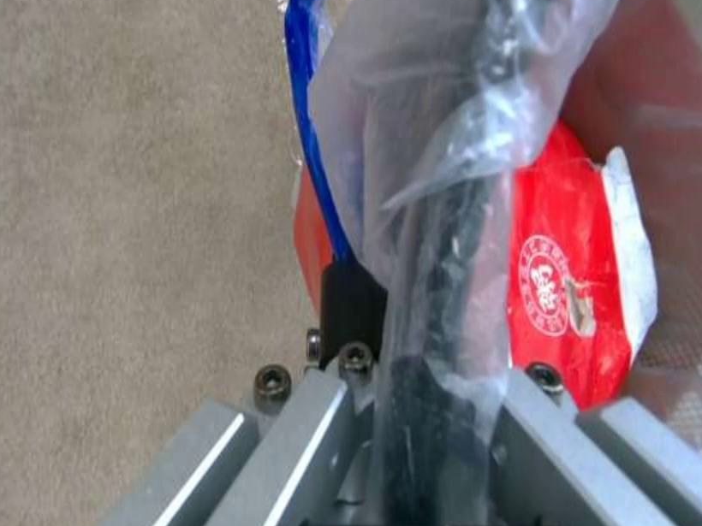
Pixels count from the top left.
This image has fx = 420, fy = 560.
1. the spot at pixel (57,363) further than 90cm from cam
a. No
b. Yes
a.
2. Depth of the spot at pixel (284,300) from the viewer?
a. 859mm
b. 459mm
b.
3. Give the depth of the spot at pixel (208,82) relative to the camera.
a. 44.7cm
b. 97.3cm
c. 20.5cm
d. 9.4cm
a.
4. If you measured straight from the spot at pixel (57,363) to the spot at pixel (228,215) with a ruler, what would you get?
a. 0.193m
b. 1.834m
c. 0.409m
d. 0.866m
a.
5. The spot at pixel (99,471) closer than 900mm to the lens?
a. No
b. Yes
b.
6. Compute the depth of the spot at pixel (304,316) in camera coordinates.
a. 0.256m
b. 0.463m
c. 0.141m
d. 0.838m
b.
